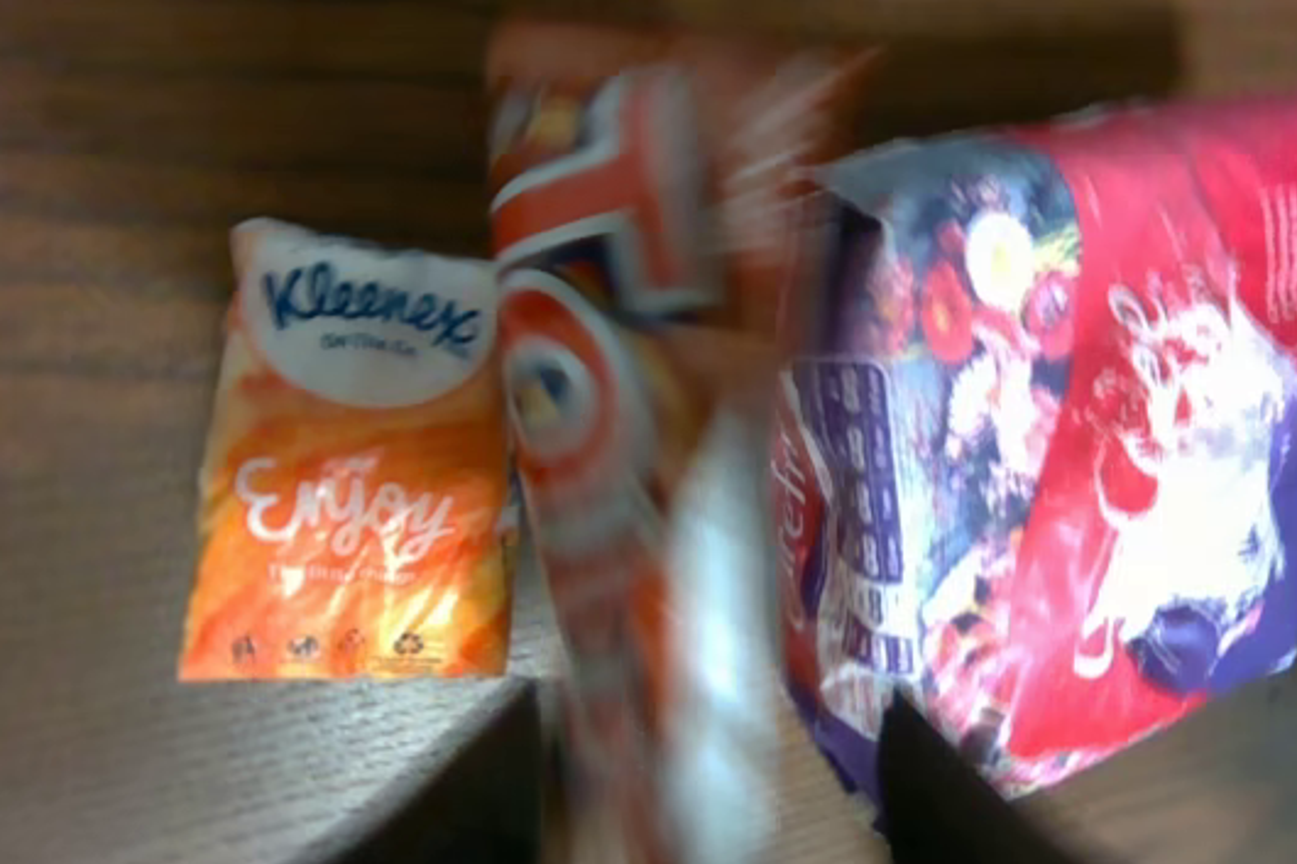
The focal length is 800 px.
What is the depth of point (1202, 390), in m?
0.137
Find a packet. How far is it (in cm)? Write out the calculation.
Position in the image: (358, 534)
Edges: (340, 676), (387, 251)
Size in the image = sqrt((387 - 340)^2 + (676 - 251)^2) = 428 px
Physical size ≈ 6.9 cm
Depth = focal length * physical size / size in the image = 800 * 6.9 / 428 = 12.9 cm
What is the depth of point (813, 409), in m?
0.131
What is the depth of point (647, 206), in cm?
9.6
